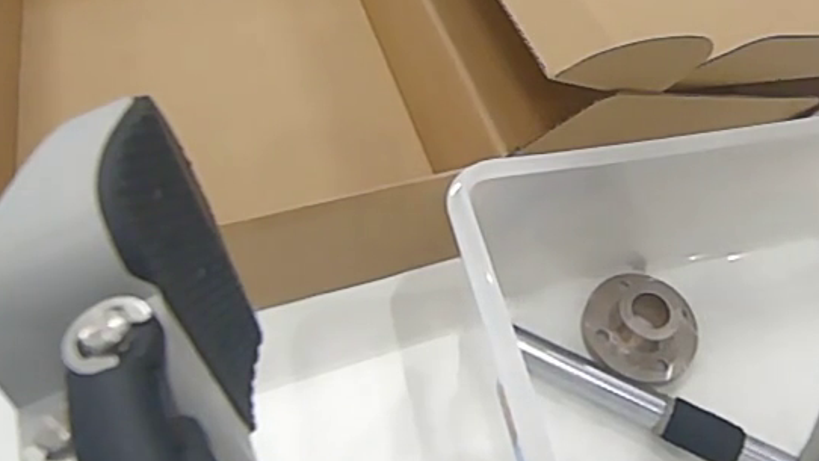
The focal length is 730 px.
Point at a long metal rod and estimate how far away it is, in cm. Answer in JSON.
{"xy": [655, 417], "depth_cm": 32.4}
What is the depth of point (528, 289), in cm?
35.8
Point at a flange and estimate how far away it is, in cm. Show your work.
Position in the image: (638, 321)
Edges: (586, 300), (694, 355)
Span in pixels = sqrt((694 - 586)**2 + (355 - 300)**2) = 121 px
Actual span ~ 5.6 cm
Depth = focal length * actual span / span in pixels = 730 * 5.6 / 121 = 33.8 cm
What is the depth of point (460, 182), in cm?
28.8
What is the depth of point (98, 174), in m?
0.09
